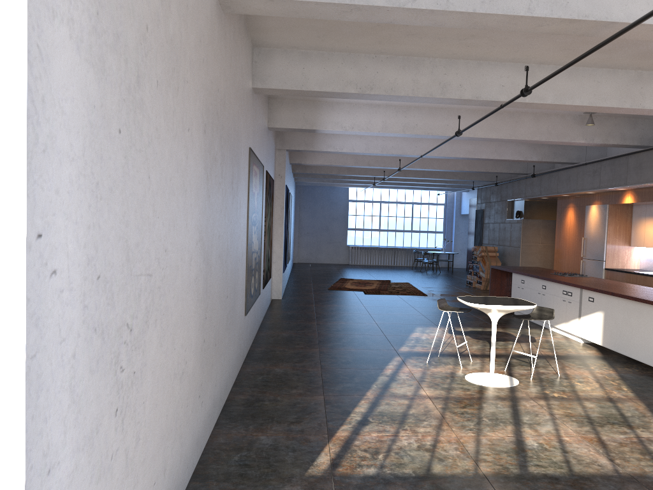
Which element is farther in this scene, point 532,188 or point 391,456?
point 532,188

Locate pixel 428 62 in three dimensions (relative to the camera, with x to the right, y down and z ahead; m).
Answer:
(1.01, -2.52, 7.29)

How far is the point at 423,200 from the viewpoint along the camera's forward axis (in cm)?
2658

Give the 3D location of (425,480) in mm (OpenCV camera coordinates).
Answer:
(524, 1563, 3964)

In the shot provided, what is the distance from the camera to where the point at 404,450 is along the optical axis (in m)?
4.48

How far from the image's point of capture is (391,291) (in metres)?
15.4

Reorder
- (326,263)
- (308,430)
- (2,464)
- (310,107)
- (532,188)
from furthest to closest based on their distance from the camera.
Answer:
(326,263) → (532,188) → (310,107) → (308,430) → (2,464)

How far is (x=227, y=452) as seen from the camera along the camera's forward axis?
433 cm

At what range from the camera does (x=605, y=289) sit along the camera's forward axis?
829 centimetres

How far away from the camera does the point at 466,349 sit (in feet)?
27.3

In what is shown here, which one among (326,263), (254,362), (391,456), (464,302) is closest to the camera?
(391,456)

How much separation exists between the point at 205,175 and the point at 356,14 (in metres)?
1.81

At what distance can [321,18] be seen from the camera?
4671 millimetres

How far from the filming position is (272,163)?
463 inches

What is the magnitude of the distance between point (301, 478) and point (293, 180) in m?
16.9

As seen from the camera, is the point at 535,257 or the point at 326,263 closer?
the point at 535,257

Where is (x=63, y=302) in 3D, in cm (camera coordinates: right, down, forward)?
(-88, 14, 173)

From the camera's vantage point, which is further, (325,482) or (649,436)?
(649,436)

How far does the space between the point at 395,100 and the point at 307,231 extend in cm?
1875

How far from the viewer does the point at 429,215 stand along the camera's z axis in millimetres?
26652

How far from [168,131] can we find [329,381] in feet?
13.4

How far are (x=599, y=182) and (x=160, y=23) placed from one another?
1096 cm

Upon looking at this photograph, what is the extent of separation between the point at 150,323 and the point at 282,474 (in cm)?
181
